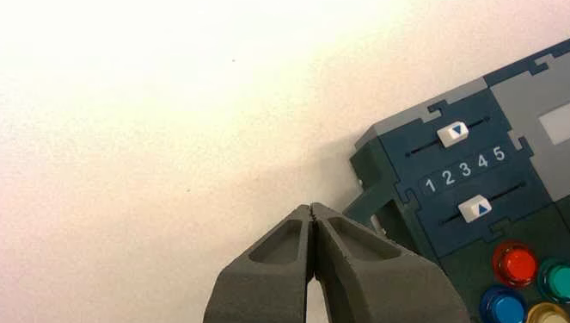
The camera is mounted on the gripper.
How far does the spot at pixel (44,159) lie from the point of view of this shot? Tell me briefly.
It's 14.2 in away.
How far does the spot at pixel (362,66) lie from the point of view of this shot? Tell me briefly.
It's 15.0 in away.
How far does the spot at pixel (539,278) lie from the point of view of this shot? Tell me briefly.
It's 10.5 in away.
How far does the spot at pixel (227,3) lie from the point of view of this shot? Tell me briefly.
It's 15.5 in away.
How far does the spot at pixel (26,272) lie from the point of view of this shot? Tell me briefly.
It's 13.4 in away.
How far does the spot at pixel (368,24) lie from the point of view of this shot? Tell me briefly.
It's 15.3 in away.
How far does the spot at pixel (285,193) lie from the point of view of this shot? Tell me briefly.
Close to 13.9 in.
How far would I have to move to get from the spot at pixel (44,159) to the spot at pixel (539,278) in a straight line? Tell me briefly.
About 17.2 in.
